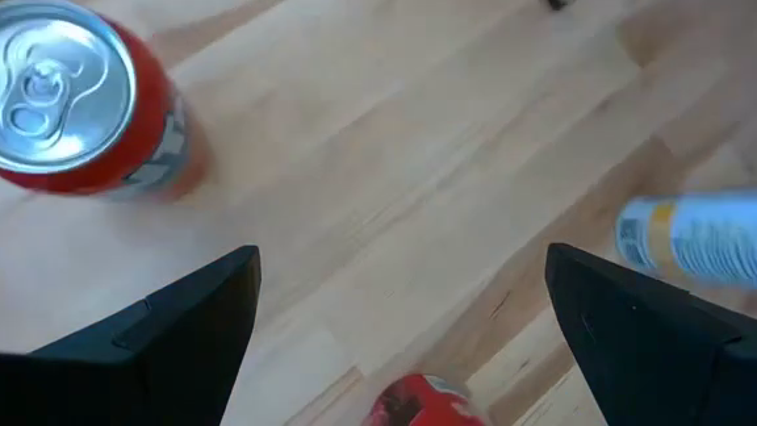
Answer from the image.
Q: Of the slim can located at (706, 237) and the red cola can located at (66, 109), how many sit further left in the photo than the red cola can located at (66, 109): none or one?
A: none
Q: If the image were wrongly displayed as its mirror image, which way would one look from the red cola can located at (66, 109) to find the slim can located at (706, 237), left or right?
A: left
